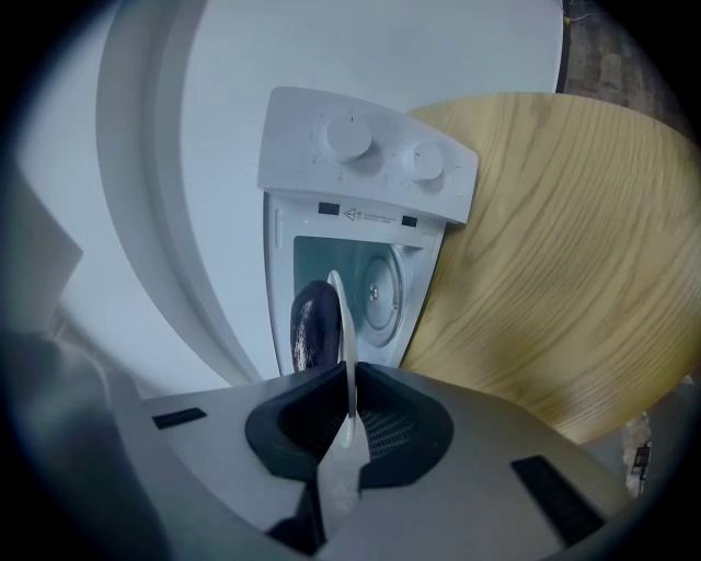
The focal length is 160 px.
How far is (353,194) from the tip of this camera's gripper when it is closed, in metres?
0.137

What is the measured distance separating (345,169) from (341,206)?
4.6cm

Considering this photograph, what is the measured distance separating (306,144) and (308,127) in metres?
0.015

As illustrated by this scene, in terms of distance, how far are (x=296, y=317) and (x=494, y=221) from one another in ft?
0.821

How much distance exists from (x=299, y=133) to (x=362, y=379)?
0.638 feet

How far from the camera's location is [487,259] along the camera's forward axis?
0.586 ft

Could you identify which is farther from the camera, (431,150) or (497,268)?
(497,268)

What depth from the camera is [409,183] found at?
0.150 m

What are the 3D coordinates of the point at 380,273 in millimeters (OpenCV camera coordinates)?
(67, -14, 383)

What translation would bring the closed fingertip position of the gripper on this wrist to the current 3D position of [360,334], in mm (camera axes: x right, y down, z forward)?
(33, 110, 366)

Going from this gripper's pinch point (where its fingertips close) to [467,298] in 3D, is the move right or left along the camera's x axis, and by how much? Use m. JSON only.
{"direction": "right", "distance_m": 0.172}

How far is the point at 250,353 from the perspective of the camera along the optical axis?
89.3 cm

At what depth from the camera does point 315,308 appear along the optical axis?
124mm

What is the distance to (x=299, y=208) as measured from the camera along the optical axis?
6.46 inches

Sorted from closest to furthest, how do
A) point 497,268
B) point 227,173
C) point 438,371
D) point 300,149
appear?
1. point 300,149
2. point 497,268
3. point 438,371
4. point 227,173

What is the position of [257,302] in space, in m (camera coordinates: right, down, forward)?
(-0.402, 0.101, 0.648)

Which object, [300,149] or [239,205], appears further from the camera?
[239,205]

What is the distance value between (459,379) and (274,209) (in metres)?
0.347

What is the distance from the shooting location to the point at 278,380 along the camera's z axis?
0.075 meters

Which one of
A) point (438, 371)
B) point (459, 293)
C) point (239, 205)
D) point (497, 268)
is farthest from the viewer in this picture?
point (239, 205)

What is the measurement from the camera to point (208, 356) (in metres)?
0.676

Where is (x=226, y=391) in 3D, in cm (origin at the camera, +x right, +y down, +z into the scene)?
(-5.6, 5.0, 5.4)

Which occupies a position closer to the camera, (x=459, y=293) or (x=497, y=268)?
(x=497, y=268)

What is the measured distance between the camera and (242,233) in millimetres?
452

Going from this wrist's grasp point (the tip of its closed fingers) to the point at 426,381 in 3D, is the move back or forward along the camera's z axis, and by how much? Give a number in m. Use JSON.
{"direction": "back", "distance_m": 0.029}

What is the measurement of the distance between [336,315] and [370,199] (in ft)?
0.369

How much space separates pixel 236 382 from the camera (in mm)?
954
